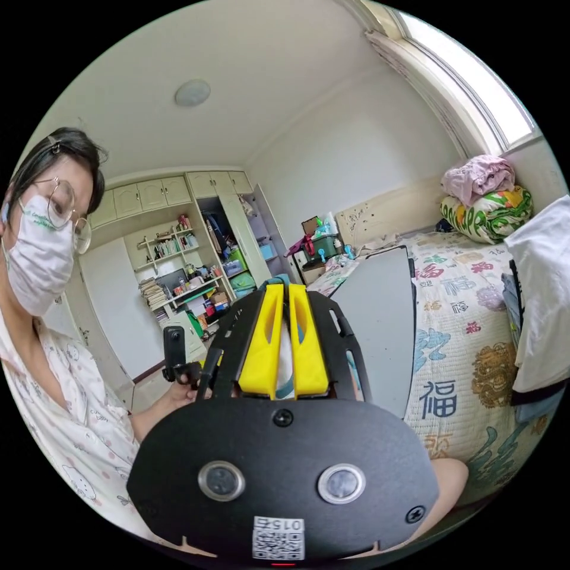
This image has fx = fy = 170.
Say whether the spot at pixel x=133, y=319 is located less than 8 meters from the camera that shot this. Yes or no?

Yes

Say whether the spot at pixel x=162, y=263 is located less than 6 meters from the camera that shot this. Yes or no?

Yes

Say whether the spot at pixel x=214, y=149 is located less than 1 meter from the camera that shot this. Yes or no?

No

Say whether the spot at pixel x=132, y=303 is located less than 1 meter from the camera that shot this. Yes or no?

No

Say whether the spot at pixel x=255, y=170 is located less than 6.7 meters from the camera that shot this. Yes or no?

Yes

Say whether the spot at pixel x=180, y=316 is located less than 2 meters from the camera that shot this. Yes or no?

No

